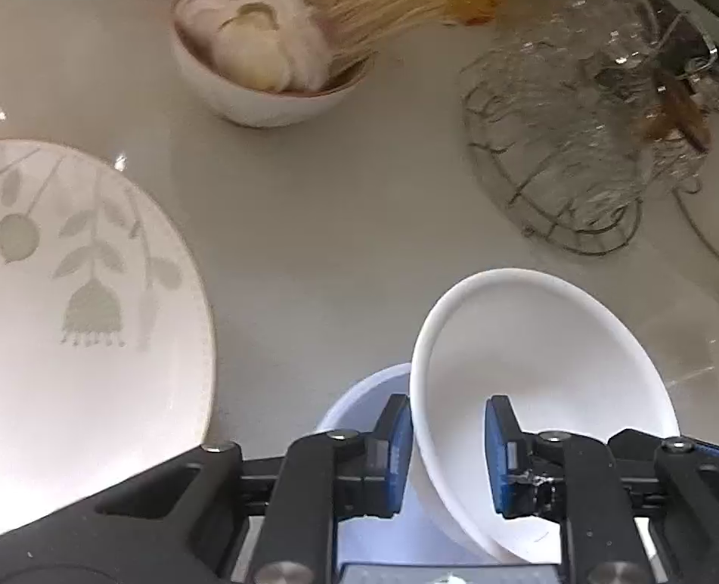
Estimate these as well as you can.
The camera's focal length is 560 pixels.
Question: depth of the spot at pixel (x=497, y=192)
Answer: 0.380 m

Question: Distance, the tilted white bowl at (x=541, y=354) to the spot at pixel (x=273, y=211)? If something is missing from the image, reply missing.
Answer: 0.173 m

Question: The spot at pixel (x=224, y=57) vs the spot at pixel (x=468, y=1): is the first one farther from the camera?
Answer: No

